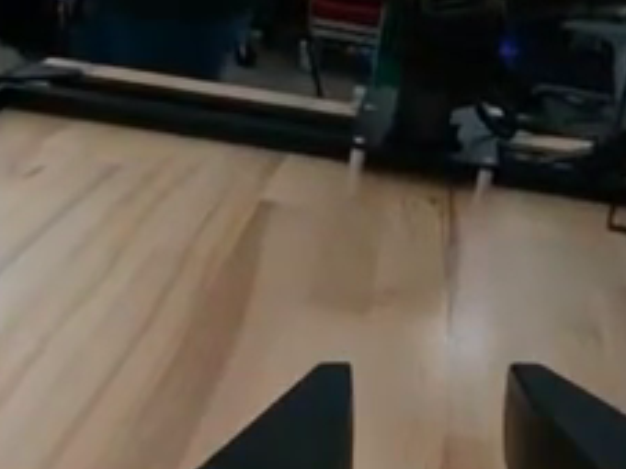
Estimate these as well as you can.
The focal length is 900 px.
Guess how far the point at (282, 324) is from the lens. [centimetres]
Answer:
49.9
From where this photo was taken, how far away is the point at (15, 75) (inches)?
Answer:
31.7
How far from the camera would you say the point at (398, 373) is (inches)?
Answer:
18.2
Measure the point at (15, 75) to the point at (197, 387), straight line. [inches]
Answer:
18.8
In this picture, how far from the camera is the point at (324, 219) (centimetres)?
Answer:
64.0
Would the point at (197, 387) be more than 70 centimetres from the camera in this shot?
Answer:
No.
